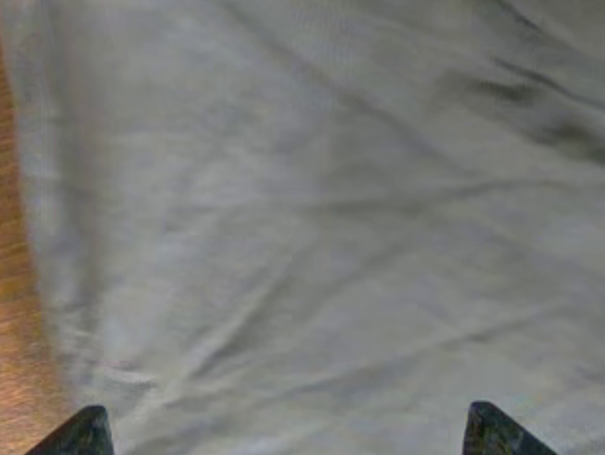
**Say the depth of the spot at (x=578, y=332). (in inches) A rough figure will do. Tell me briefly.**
9 inches.

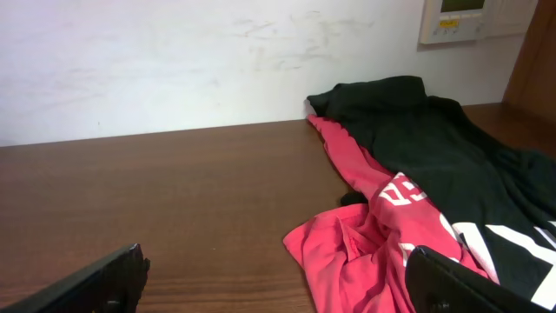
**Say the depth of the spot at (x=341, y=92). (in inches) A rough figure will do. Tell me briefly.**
22 inches.

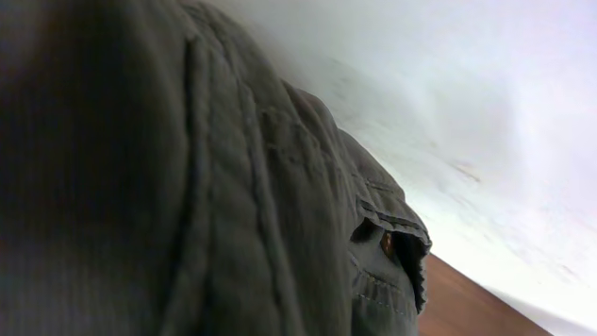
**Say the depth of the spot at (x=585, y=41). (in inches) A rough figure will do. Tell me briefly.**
6 inches.

